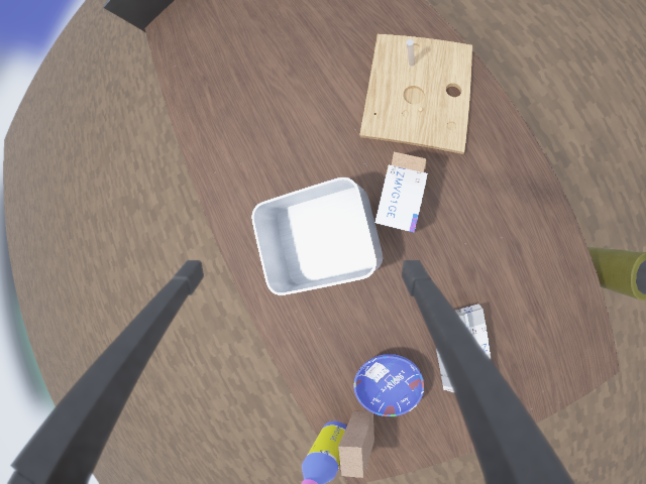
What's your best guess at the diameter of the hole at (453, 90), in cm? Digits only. 2.8
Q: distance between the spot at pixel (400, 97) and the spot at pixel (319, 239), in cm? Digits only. 28.7
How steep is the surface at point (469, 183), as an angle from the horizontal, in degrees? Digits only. 0
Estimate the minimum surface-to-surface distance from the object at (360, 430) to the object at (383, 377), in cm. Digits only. 2.5
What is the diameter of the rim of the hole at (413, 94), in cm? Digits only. 3.7
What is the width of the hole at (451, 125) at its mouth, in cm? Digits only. 1.6
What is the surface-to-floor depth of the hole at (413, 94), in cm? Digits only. 1.0
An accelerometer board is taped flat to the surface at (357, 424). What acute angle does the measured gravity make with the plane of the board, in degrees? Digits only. 0
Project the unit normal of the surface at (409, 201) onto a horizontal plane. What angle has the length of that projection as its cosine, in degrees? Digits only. 90
